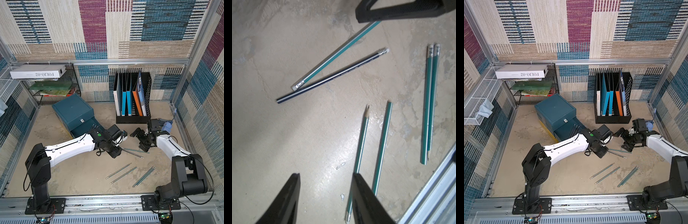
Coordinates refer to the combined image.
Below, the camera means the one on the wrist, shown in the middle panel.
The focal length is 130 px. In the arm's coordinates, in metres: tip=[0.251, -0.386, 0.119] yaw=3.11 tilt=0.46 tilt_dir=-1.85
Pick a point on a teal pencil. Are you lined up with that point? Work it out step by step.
Teal pencil: at (333, 56)
Where the gripper would land: (321, 143)
Gap right in the image ≈ 0.019 m
Gap up in the image ≈ 0.123 m
Image right, in the arm's axes = (cos(yaw), sin(yaw)) = (cos(3.11), sin(3.11)) = (-1.000, 0.032)
Image up, in the arm's axes = (-sin(yaw), cos(yaw)) = (-0.032, -1.000)
Move = gap right × image right + gap up × image up = 0.019 × (-1.000, 0.032) + 0.123 × (-0.032, -1.000) = (-0.023, -0.122) m
New position = tip + move = (0.251, -0.386) + (-0.023, -0.122) = (0.228, -0.508) m
Distance to move = √((-0.023)² + (-0.122)²) = 0.124 m
Lined up (within 0.02 m)? 0.124 ≥ 0.02, so no
